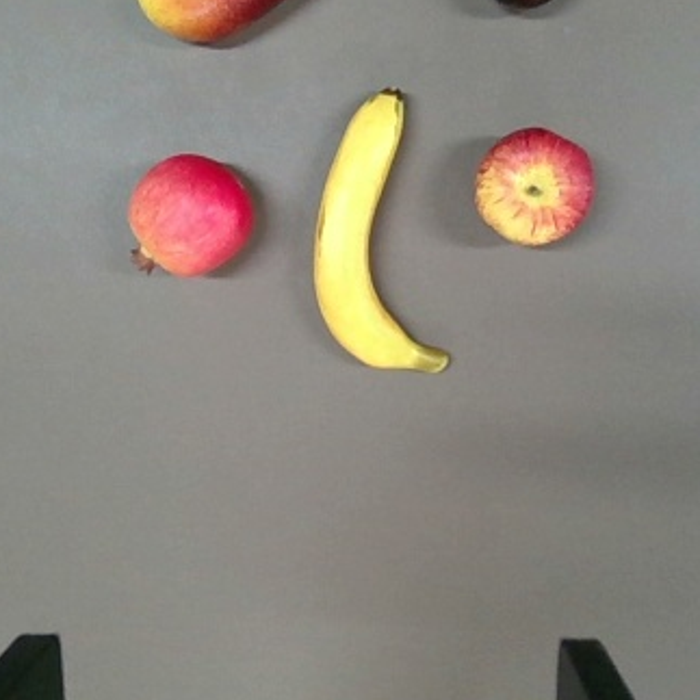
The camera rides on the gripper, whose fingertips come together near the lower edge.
The separation between the fingertips and the banana at (358, 235) measures 0.419 m.
Along the camera's viewing axis, the apple at (534, 189) is 0.513 m out.
The gripper is lined up with the apple at (534, 189) once it moves 0.115 m to the right and 0.138 m up.
